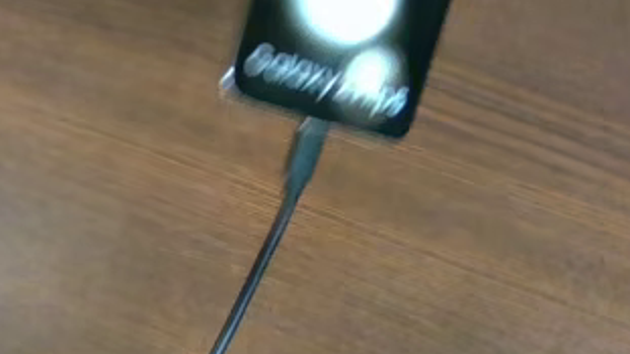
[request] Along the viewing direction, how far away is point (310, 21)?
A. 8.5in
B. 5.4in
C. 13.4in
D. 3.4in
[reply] A
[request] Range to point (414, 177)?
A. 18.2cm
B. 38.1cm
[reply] B
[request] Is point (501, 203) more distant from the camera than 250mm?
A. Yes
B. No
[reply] A
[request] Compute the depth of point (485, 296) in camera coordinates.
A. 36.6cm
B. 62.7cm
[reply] A
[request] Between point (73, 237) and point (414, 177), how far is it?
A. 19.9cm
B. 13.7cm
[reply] A
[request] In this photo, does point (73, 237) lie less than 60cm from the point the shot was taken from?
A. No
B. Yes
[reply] B
